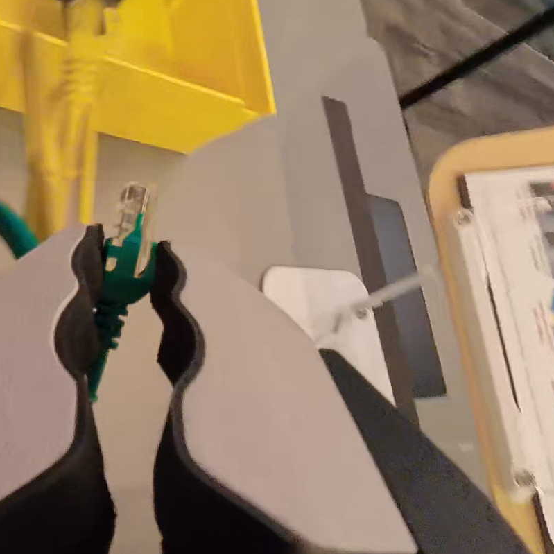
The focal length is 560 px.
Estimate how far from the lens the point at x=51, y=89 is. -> It's 14.9 centimeters away.
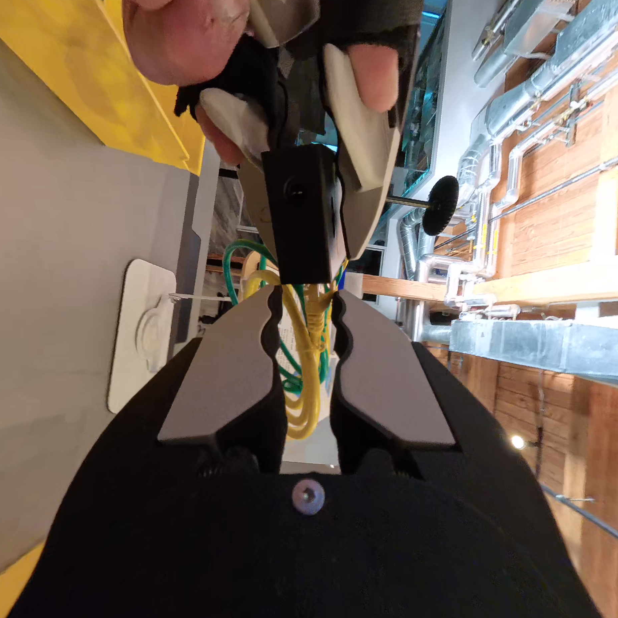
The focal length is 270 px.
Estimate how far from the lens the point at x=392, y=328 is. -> It's 9.8 centimeters away.
